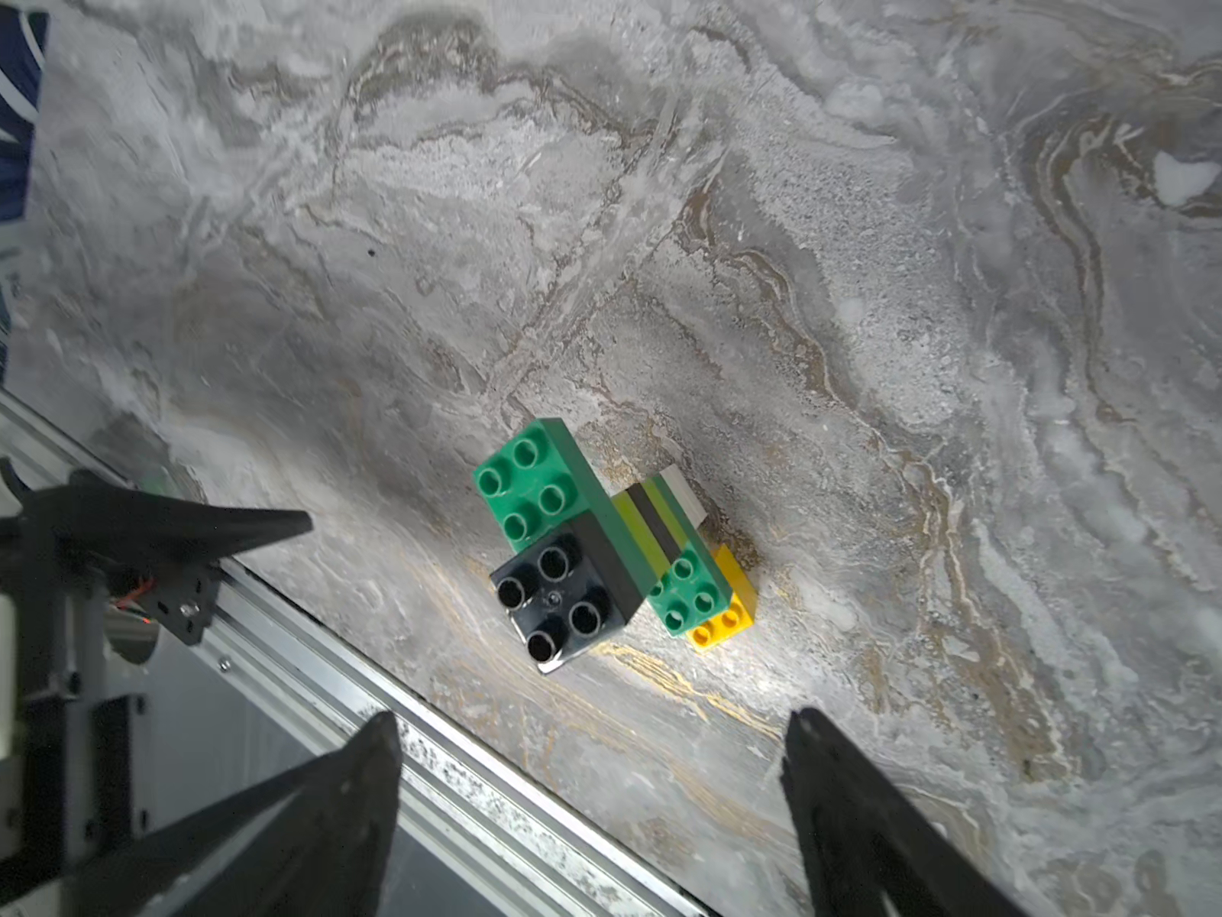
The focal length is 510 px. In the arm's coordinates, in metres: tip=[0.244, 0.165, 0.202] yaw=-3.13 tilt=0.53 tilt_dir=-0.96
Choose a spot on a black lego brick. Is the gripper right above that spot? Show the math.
Black lego brick: pixel (548, 587)
Where the gripper would land: (697, 569)
Gap right in the image: about -0.030 m
Gap up in the image: about 0.012 m (measured in the arm's xy plane; from this camera angle, the point appears below the landing spot)
Image right, in the arm's axes = (cos(yaw), sin(yaw)) = (cos(-3.13), sin(-3.13)) = (-1.000, -0.012)
Image up, in the arm's axes = (-sin(yaw), cos(yaw)) = (0.012, -1.000)
Move = gap right * image right + gap up * image up = -0.030 * (-1.000, -0.012) + 0.012 * (0.012, -1.000) = (0.030, -0.012) m
Goal = tip + move = (0.244, 0.165) + (0.030, -0.012) = (0.274, 0.153) m
Distance to move = sqrt(0.030^2 + (-0.012)^2) = 0.032 m
Lined up (within 0.02 m)? 0.032 >= 0.02, so no
